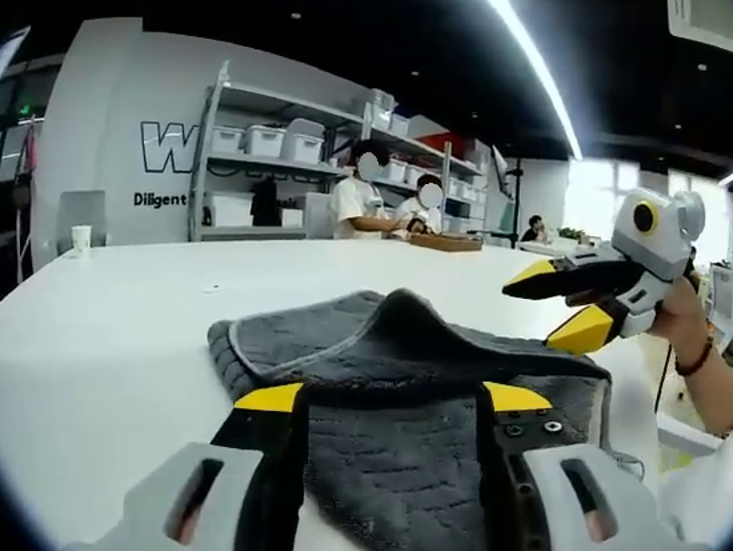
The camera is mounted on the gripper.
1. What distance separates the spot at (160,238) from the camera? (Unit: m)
2.050
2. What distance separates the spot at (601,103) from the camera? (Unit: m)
2.293
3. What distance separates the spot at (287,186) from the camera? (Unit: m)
2.821
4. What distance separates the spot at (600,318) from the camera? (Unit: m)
0.142
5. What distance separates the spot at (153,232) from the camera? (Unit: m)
1.990
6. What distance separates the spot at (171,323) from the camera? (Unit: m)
0.283
